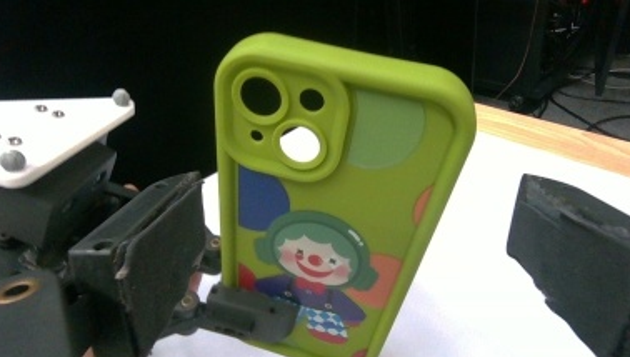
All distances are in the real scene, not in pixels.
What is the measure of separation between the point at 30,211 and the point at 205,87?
105.0 centimetres

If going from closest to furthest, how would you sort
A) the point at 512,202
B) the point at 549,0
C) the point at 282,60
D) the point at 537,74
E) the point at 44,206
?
1. the point at 282,60
2. the point at 44,206
3. the point at 512,202
4. the point at 549,0
5. the point at 537,74

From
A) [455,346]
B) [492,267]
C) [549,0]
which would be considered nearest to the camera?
[455,346]

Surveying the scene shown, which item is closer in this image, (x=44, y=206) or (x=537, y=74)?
(x=44, y=206)

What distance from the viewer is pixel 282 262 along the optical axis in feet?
0.467

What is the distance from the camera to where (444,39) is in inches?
56.82

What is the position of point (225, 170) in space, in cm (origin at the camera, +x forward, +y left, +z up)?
(12.0, 2.9, 0.2)

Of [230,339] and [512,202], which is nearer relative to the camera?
[230,339]

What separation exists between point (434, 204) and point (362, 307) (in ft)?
0.196

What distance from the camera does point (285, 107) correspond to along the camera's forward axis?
9.9 centimetres

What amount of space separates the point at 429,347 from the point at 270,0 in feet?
3.744

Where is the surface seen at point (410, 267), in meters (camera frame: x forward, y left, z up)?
(0.126, -0.033, -0.031)

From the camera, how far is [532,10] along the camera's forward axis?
1.239m

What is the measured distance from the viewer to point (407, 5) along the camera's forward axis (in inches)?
55.14

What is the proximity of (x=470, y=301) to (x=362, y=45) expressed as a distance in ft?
4.480

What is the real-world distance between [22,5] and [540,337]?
1100mm

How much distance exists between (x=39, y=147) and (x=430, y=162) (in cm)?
13.3

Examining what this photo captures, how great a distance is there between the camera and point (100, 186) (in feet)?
0.552

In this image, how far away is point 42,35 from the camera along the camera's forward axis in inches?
33.21

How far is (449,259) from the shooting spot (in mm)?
325

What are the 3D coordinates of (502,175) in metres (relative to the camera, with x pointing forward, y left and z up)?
(0.394, -0.206, 0.003)

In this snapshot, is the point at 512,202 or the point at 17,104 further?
the point at 512,202

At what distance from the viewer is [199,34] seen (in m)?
1.044
